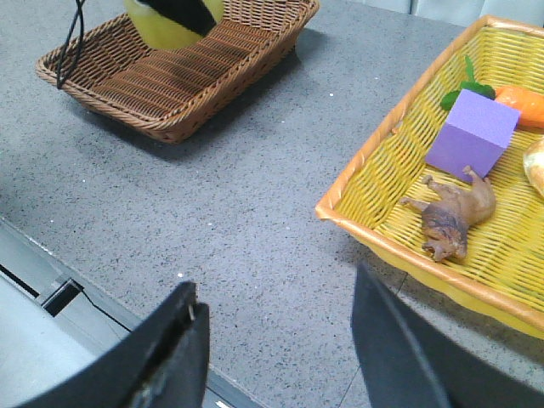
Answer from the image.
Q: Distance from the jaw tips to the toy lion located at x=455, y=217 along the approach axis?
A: 23.6 cm
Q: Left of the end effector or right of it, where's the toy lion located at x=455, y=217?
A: Right
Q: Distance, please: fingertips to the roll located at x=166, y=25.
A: 42.6 cm
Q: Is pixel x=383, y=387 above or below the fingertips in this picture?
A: Below
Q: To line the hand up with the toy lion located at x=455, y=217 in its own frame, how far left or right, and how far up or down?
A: Right by 15.5 cm, down by 7.5 cm
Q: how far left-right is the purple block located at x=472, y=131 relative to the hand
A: Right by 18.5 cm
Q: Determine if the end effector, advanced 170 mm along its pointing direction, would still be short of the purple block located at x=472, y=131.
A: Yep
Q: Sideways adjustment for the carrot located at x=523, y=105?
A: Right by 26.7 cm
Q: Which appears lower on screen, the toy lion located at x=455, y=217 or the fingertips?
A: The fingertips
